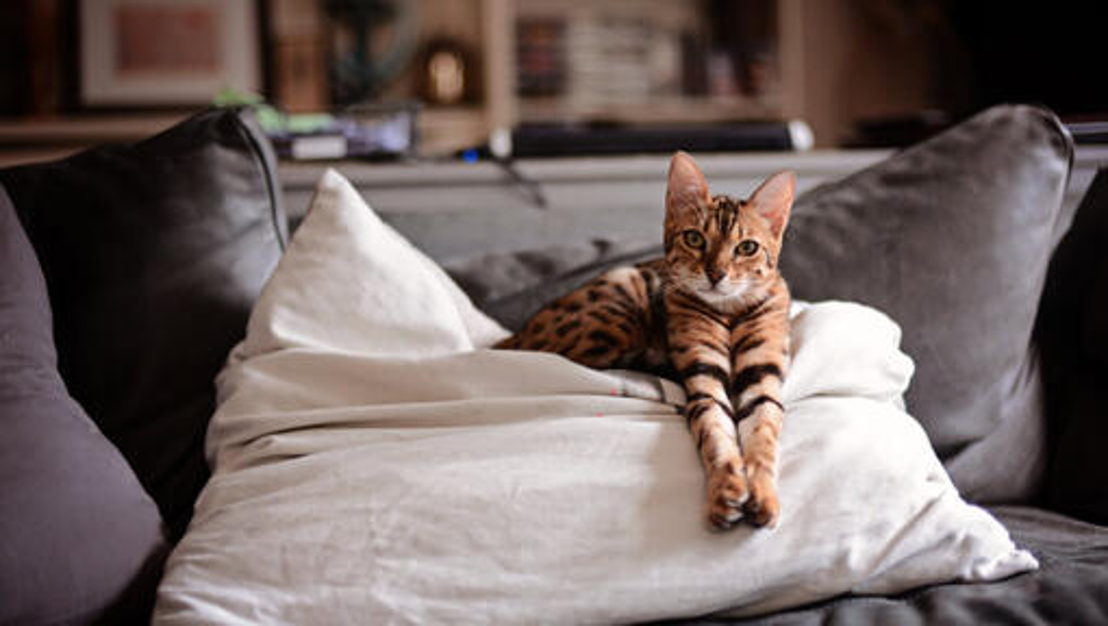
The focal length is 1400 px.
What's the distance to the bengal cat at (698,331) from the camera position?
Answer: 118 cm
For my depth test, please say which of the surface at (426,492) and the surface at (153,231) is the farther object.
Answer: the surface at (153,231)
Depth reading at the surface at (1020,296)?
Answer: 126 cm
